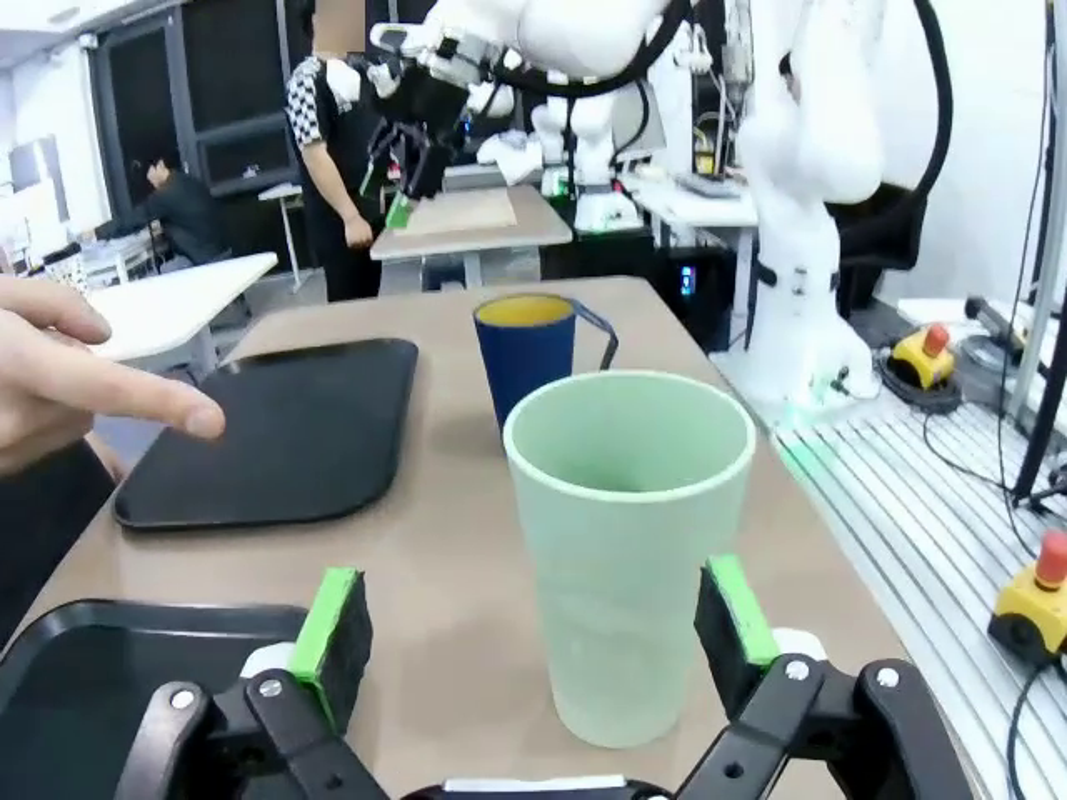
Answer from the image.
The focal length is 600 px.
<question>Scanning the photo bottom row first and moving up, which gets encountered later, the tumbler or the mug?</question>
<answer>the mug</answer>
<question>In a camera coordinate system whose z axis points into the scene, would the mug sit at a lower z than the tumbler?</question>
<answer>no</answer>
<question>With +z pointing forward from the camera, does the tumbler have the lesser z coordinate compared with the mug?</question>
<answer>yes</answer>
